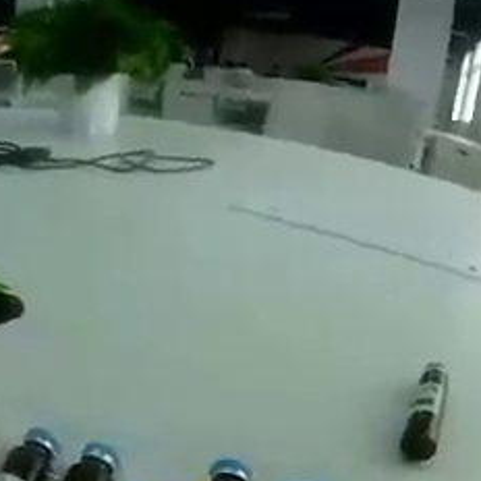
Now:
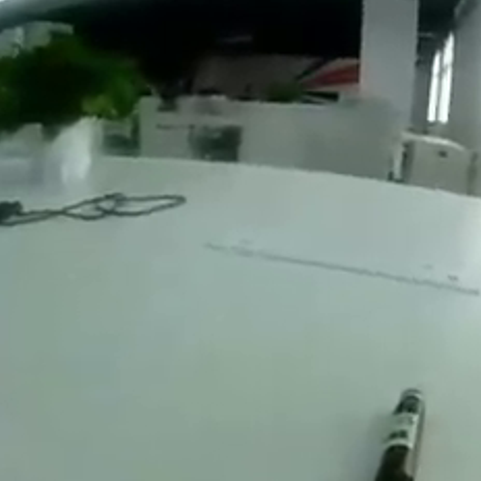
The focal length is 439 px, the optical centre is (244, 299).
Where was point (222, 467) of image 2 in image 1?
[254, 415]
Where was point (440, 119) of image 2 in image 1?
[464, 118]
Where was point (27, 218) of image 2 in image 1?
[56, 164]
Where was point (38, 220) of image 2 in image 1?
[66, 167]
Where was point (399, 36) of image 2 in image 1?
[432, 31]
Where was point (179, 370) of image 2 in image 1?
[210, 320]
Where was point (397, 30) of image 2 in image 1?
[431, 25]
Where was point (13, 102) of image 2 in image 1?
[46, 52]
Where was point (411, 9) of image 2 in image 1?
[447, 6]
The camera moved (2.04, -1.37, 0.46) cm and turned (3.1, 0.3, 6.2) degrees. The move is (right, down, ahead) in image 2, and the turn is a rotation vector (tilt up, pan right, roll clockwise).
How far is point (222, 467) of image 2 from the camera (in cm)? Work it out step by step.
Same point in image 1: (254, 415)
Lens distortion: too large to triangulate
Depth ≈ 19.4 cm
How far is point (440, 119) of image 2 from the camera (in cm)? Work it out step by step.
Same point in image 1: (464, 118)
Lens distortion: too large to triangulate
Depth ≈ 449.0 cm
